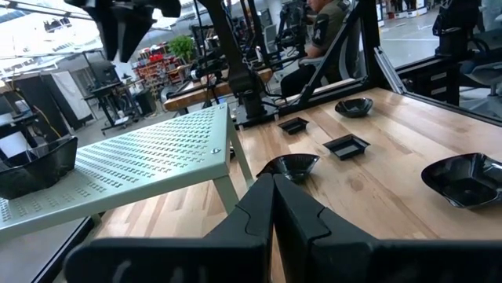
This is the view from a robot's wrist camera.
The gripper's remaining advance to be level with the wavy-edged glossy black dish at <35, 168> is 192 mm.
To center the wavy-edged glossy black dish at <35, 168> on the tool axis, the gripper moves 288 mm to the left and 83 mm down.
